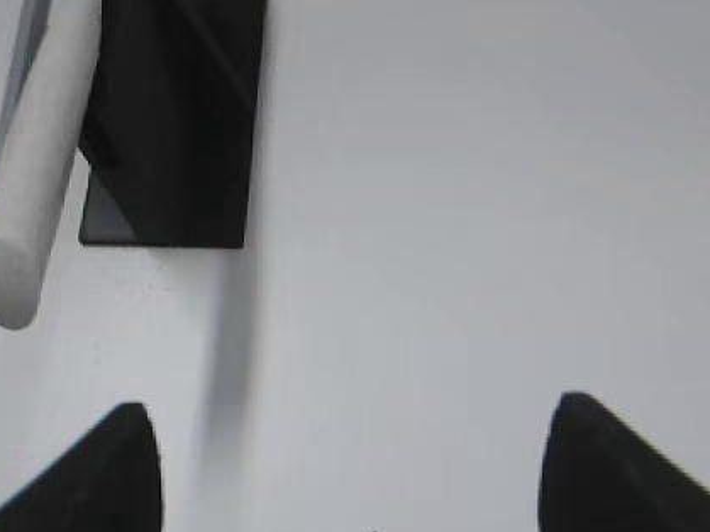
Which side edge of the frame is the handle closest to: right or left? Left
If this photo were flipped vertically, would the handle appear on the left or right side of the gripper? Left
